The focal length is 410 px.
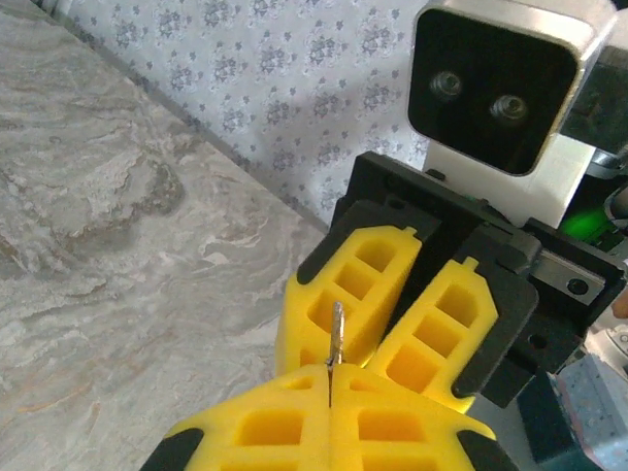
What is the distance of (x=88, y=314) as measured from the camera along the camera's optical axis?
365 millimetres

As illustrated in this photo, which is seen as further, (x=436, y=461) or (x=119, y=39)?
(x=119, y=39)

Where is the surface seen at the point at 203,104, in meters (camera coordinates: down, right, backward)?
(-0.239, -0.201, -0.742)

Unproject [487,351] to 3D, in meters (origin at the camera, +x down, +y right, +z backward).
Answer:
(0.030, 0.045, -0.103)

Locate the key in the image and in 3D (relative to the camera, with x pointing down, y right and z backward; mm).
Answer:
(337, 345), at (27, 6, -97)

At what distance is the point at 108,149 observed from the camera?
1.733 feet

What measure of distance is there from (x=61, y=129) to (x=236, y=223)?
246 millimetres

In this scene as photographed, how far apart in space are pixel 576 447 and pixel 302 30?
78.6 cm

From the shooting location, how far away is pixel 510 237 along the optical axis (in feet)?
0.42

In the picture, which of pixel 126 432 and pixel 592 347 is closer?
pixel 126 432

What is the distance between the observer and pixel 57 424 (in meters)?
0.30

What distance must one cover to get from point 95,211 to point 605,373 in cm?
82.8

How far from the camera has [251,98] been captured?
71.8 cm

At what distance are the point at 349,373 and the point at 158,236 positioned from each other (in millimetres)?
441

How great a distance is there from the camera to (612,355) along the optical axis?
118.8 centimetres

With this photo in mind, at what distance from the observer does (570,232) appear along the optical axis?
0.717 feet

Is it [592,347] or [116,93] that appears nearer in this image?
[116,93]

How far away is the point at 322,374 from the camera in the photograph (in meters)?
0.08
